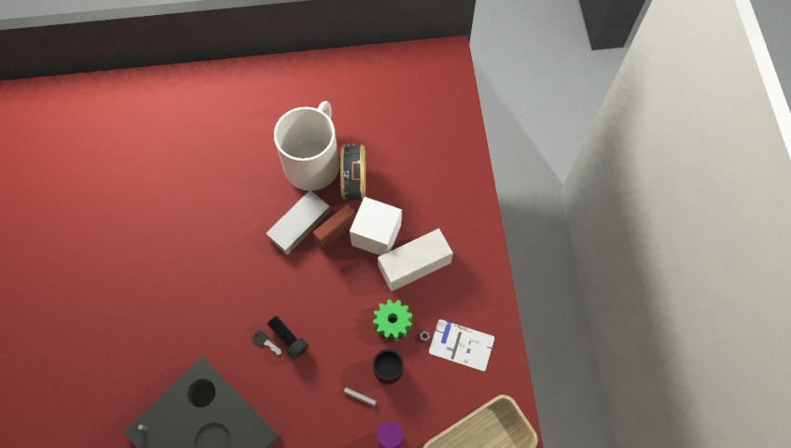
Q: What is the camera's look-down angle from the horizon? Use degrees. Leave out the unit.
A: 68
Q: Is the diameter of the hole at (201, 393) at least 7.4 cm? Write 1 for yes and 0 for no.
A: 0
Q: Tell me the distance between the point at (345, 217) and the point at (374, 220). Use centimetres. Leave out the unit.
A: 4.8
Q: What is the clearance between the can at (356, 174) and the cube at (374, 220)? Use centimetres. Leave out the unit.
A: 0.8
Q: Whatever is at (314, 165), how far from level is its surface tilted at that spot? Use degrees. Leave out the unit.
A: 90
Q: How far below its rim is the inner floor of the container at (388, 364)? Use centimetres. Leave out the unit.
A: 3.2
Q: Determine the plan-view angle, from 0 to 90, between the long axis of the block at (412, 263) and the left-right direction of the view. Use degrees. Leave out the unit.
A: 27
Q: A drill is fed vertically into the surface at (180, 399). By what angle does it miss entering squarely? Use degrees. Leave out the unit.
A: 0
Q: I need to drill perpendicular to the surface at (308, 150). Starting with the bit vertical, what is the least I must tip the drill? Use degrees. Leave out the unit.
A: 0
